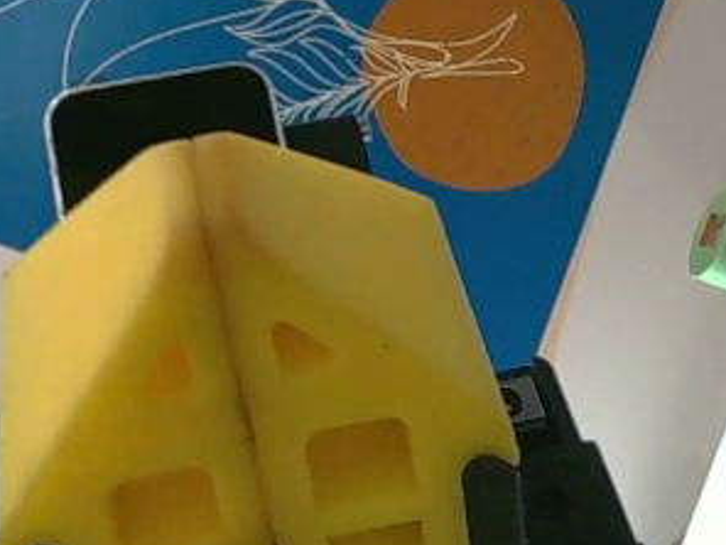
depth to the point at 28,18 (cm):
68.8
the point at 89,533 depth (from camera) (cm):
8.9
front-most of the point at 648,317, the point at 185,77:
point at 185,77
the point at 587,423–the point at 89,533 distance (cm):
63.2
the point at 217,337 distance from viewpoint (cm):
8.2
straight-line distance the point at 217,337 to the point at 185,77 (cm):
11.3
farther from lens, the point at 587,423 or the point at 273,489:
point at 587,423
